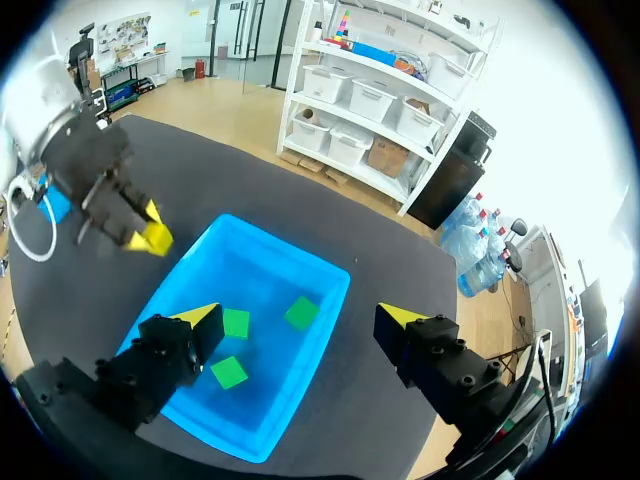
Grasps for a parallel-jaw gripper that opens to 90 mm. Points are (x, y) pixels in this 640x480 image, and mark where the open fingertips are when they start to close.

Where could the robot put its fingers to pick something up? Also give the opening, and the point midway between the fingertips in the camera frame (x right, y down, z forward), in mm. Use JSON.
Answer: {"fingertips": [[213, 381], [251, 361]], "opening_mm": 53, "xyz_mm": [-84, 156, 190]}

